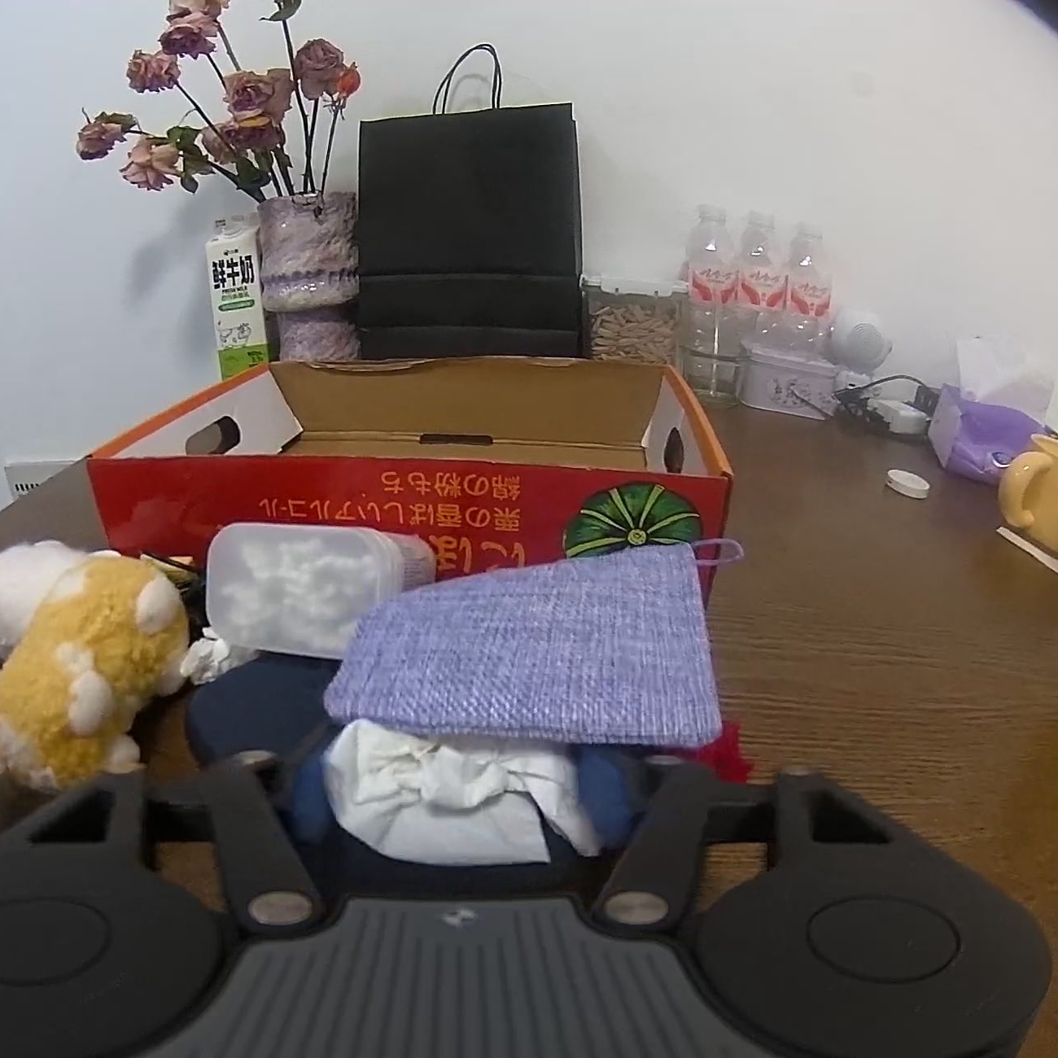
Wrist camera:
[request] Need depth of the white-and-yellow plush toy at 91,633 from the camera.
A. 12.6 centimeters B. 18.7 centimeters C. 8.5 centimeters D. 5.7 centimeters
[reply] B. 18.7 centimeters
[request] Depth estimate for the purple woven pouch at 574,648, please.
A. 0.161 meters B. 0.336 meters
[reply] A. 0.161 meters
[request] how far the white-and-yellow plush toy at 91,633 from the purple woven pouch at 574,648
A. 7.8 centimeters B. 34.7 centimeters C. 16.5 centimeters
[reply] C. 16.5 centimeters
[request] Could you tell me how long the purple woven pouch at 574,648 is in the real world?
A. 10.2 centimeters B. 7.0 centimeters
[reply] A. 10.2 centimeters
